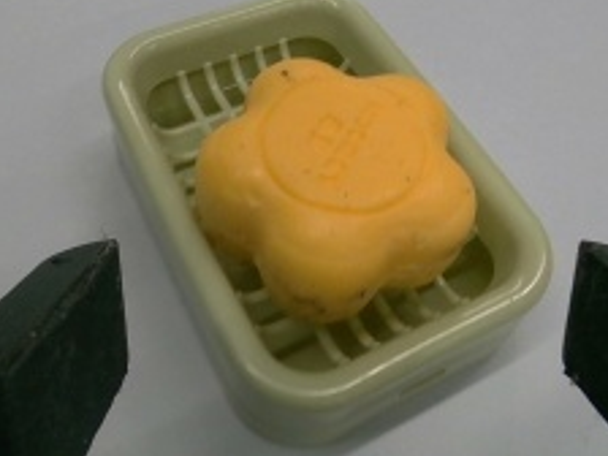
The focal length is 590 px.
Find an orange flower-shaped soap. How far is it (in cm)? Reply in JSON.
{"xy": [337, 180], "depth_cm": 13.0}
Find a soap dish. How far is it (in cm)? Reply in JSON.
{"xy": [508, 283], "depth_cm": 13.9}
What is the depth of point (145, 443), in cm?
14.6
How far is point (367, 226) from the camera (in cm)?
12.7
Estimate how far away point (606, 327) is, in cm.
8.7
